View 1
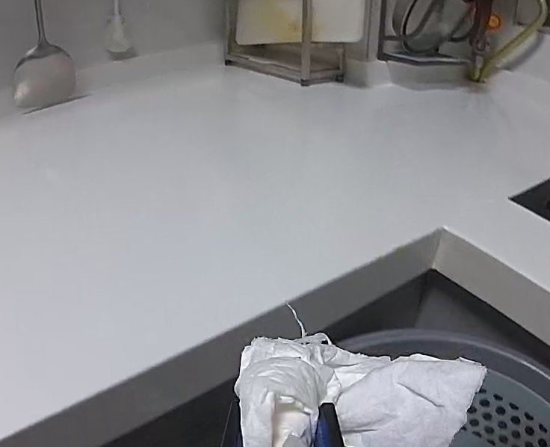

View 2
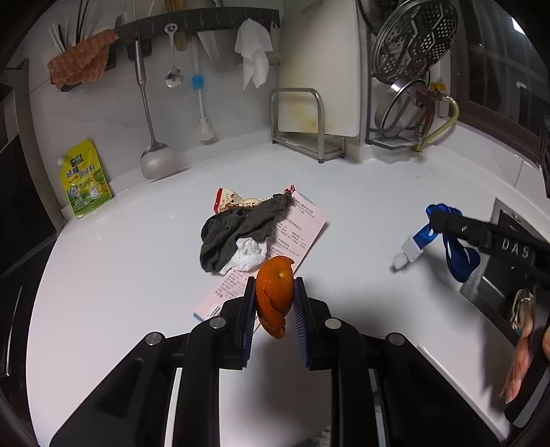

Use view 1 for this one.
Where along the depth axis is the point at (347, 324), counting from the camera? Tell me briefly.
11.8 inches, roughly.
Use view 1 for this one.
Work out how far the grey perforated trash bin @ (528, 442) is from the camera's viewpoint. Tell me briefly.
Around 11.1 inches.
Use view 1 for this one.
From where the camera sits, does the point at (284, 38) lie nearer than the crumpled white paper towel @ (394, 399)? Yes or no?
No.
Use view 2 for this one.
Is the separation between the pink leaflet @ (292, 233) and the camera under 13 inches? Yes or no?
Yes.
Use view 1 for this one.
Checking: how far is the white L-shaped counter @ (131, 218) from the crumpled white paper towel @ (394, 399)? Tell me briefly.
I get 9.6 inches.
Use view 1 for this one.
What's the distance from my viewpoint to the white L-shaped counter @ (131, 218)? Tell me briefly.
12.3 inches, roughly.
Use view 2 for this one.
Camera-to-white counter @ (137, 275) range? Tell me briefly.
Close to 8.8 inches.
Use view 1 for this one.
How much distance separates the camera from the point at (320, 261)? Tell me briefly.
The camera is 10.5 inches from the point at (320, 261).
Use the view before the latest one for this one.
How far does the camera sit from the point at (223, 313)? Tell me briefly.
About 9.0 inches from the camera.
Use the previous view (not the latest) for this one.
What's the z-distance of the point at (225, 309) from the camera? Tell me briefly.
I'd estimate 9.1 inches.
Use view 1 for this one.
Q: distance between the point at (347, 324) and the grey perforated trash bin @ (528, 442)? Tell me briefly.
6.9 inches or so.
